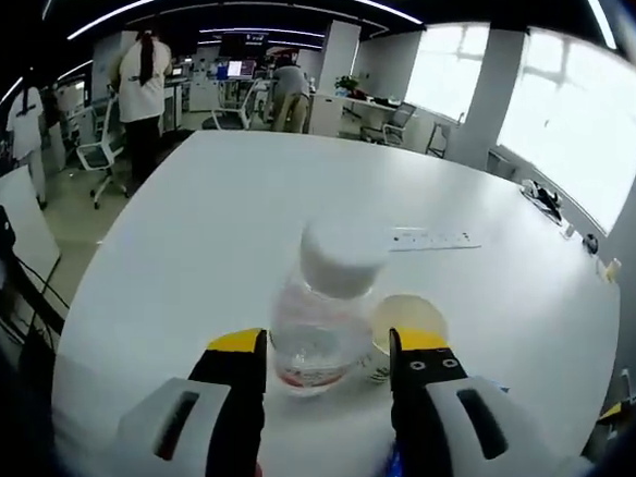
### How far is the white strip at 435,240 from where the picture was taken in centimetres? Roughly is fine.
40 centimetres

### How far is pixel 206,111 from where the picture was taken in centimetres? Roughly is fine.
356 centimetres

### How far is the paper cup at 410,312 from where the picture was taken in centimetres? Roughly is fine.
18 centimetres

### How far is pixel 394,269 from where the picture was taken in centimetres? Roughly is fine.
32 centimetres

